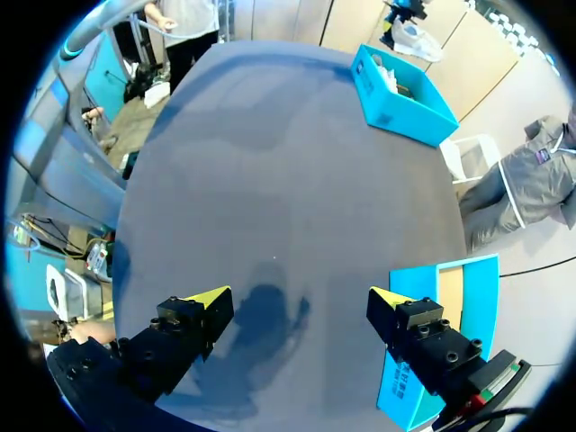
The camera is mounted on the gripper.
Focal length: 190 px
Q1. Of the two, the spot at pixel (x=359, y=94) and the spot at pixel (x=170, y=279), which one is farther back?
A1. The spot at pixel (x=359, y=94)

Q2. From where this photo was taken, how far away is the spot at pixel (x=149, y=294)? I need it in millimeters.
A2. Approx. 278 mm

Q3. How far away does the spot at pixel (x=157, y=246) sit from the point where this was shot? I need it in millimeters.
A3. Approx. 310 mm

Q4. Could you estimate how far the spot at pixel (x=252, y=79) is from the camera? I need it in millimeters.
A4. Approx. 477 mm

